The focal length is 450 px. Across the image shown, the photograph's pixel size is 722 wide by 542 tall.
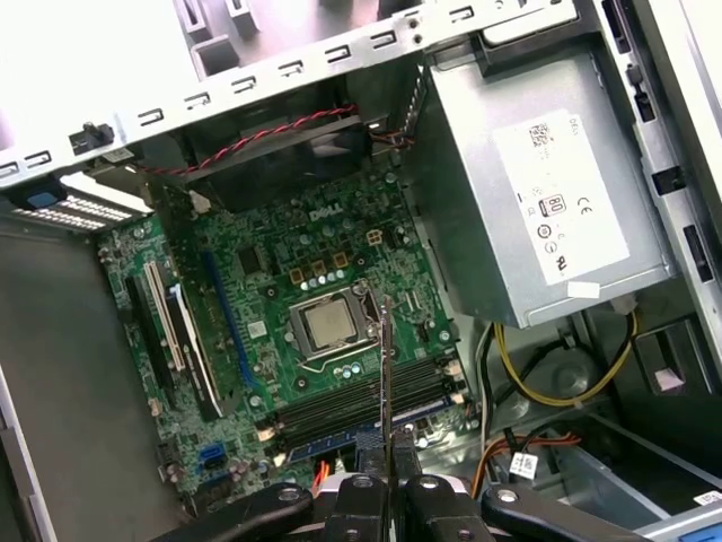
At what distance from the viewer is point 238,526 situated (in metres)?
0.092

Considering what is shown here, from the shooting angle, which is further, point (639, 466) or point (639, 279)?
point (639, 466)

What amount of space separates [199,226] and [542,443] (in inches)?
11.89

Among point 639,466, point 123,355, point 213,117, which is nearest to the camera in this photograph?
point 213,117

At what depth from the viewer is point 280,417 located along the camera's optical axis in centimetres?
34.3

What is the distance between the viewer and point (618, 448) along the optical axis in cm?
28.8

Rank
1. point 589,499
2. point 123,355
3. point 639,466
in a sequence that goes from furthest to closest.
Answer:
1. point 123,355
2. point 589,499
3. point 639,466

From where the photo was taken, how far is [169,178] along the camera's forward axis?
30.8cm

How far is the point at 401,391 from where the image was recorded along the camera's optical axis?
0.345 meters

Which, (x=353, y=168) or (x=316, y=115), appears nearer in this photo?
(x=316, y=115)

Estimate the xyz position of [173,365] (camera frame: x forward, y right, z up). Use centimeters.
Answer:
(33.9, -14.1, -6.8)

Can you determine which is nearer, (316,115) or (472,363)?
(316,115)

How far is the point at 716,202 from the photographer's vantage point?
19.6cm

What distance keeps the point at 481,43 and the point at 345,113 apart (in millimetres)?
70

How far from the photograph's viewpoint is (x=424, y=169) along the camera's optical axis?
29.6 centimetres

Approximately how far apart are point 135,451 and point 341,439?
0.147 m

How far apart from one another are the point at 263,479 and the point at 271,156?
0.248 m

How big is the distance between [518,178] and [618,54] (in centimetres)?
7.2

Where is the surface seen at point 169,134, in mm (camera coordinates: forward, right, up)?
(204, -87, 64)

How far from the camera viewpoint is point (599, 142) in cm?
21.4

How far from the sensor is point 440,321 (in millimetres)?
353

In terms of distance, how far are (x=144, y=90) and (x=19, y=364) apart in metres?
0.236

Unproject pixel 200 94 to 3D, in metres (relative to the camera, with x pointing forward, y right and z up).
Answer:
(0.198, -0.070, 0.081)
